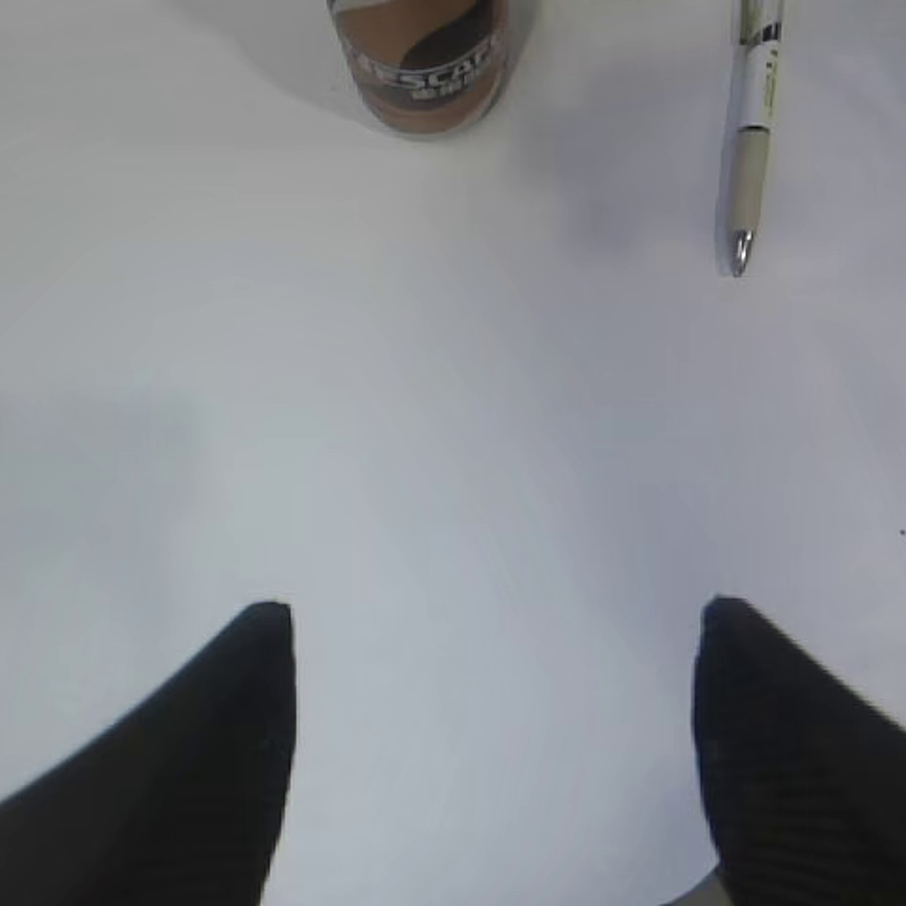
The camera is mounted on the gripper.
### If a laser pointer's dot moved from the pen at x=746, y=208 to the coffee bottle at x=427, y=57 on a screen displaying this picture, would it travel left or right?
left

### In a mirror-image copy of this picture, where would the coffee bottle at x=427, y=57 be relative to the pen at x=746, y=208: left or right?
right

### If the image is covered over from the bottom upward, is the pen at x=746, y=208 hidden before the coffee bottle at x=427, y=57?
yes

